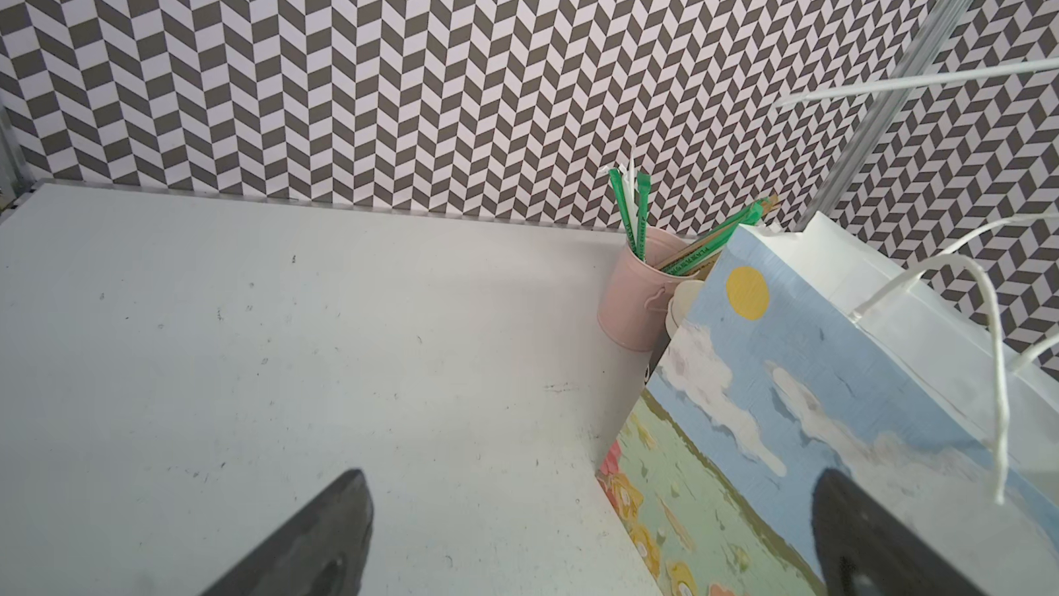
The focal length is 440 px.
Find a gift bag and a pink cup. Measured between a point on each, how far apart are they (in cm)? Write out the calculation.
Gift bag: at (782, 396), depth ≈ 25.4 cm
Pink cup: at (641, 289), depth ≈ 51.9 cm
Difference in the image plane ≈ 5.1 cm
Depth difference = 51.9 − 25.4 = 26.5 cm
Straight-line distance = √(difference in the image plane² + depth difference²) = √(5.1² + 26.5²) = 27.0 cm
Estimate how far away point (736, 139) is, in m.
0.776
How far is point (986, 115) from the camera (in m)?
0.709
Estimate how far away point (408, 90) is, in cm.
56.7
